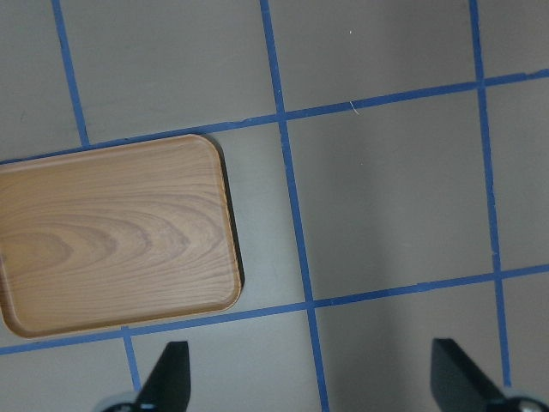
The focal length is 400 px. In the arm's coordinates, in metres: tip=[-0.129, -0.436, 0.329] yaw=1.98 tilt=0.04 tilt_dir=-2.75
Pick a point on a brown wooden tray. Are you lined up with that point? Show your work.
Brown wooden tray: at (117, 235)
Spot straight below the gripper: (288, 232)
Offset right in the picture ≈ -0.216 m
Offset up in the picture ≈ 0.002 m
Picture right, in the arm's axes = (cos(yaw), sin(yaw)) = (cos(1.98), sin(1.98)) = (-0.398, 0.917)
Picture up, in the arm's axes = (-sin(yaw), cos(yaw)) = (-0.917, -0.398)
Move = offset right × picture right + offset up × picture up = -0.216 × (-0.398, 0.917) + 0.002 × (-0.917, -0.398) = (0.084, -0.199) m
Goal = tip + move = (-0.129, -0.436) + (0.084, -0.199) = (-0.045, -0.635) m
Length of the move = √(0.084² + (-0.199)²) = 0.216 m
Lined up (within 0.02 m)? 0.216 ≥ 0.02, so no
